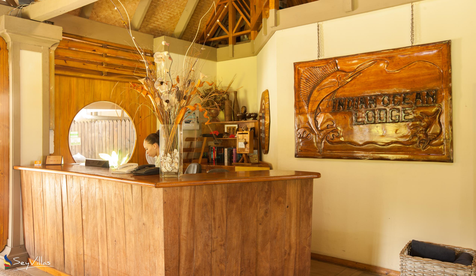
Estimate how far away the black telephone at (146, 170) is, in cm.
279.7
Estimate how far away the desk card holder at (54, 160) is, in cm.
419.9
